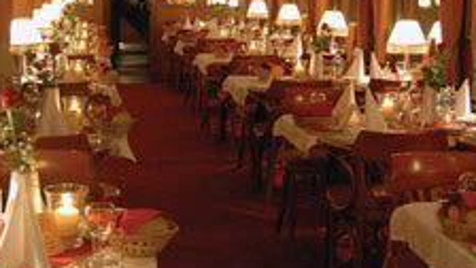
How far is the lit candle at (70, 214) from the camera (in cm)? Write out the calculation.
Opposite edges: (68, 192), (68, 236)
Actual span ≈ 15.4 cm
Span in the image = 236 − 192 = 44 px
Focal length ≈ 910 px
Depth = focal length × actual span ÷ span in the image = 910 × 15.4 ÷ 44 = 318.5 cm
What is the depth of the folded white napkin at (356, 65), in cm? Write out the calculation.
Opposite edges: (362, 49), (352, 81)
Actual span ≈ 28.4 cm
Span in the image = √((362 − 352)² + (81 − 49)²) = 34 px
Depth = focal length × actual span ÷ span in the image = 910 × 28.4 ÷ 34 = 760.1 cm
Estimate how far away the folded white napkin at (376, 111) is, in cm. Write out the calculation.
Opposite edges: (370, 87), (370, 130)
Actual span ≈ 26.5 cm
Span in the image = 130 − 87 = 43 px
Depth = focal length × actual span ÷ span in the image = 910 × 26.5 ÷ 43 = 560.8 cm
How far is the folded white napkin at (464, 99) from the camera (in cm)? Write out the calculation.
Opposite edges: (464, 79), (466, 119)
Actual span ≈ 27.5 cm
Span in the image = √((466 − 464)² + (119 − 79)²) = 40 px
Depth = focal length × actual span ÷ span in the image = 910 × 27.5 ÷ 40 = 625.6 cm
